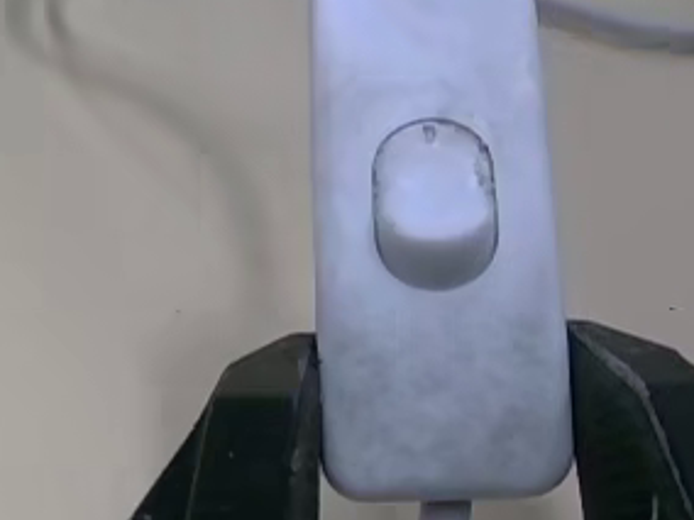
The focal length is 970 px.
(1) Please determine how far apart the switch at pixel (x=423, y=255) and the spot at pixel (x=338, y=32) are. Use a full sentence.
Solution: The actual distance between the switch at pixel (x=423, y=255) and the spot at pixel (x=338, y=32) is close to 2.6 cm.
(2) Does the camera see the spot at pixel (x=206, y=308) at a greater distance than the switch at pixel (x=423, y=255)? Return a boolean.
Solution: true
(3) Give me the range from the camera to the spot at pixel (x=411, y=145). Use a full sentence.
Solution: The camera sees the spot at pixel (x=411, y=145) at a depth of 9.4 cm.
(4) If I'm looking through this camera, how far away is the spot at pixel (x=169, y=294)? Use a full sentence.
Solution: Looking through the camera, the spot at pixel (x=169, y=294) is about 16.5 cm away.
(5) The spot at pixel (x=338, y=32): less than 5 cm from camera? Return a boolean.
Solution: false
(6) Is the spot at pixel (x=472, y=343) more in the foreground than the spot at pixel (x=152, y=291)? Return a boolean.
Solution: true
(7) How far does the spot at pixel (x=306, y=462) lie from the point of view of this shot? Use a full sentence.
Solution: The spot at pixel (x=306, y=462) has a depth from the camera of 7.8 cm.
